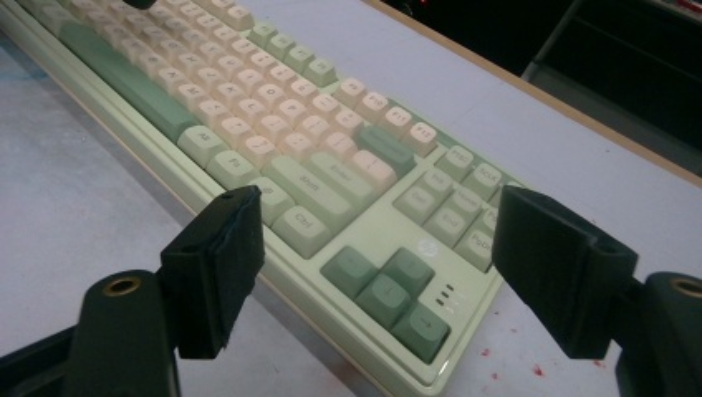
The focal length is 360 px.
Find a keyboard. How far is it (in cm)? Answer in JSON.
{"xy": [230, 106], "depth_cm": 20.8}
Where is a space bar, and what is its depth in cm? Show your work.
Position in the image: (159, 108)
Opposite edges: (117, 90), (137, 68)
Size in pixels = sqrt((137 - 117)^2 + (90 - 68)^2) = 30 px
True size ≈ 1.7 cm
Depth = focal length * true size / size in pixels = 360 * 1.7 / 30 = 20.4 cm
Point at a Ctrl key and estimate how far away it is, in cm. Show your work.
Position in the image: (300, 229)
Opposite edges: (285, 213), (319, 247)
Size in pixels = sqrt((319 - 285)^2 + (247 - 213)^2) = 48 px
True size ≈ 2.2 cm
Depth = focal length * true size / size in pixels = 360 * 2.2 / 48 = 16.5 cm
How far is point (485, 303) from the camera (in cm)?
16.3
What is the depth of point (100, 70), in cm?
20.4
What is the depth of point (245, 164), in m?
0.176
